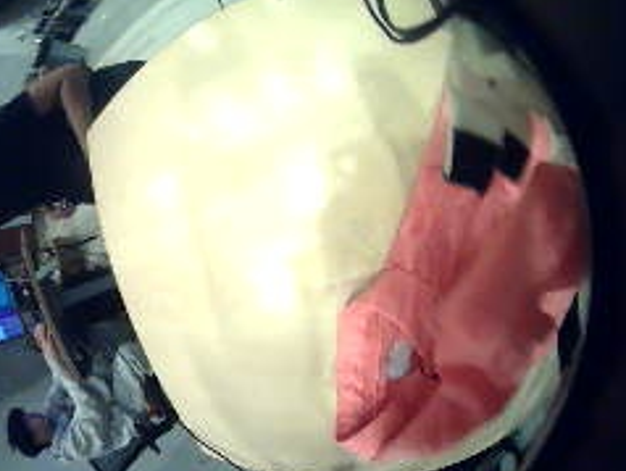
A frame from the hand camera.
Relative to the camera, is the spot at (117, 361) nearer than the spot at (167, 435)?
Yes.
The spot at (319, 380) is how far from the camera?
18.5 cm.
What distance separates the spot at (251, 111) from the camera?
Maybe 16.1 cm.
